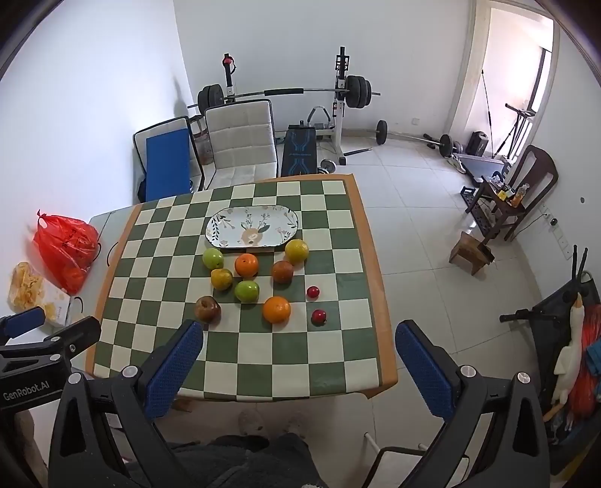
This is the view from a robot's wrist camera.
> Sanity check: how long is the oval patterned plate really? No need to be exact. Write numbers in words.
twenty-eight centimetres
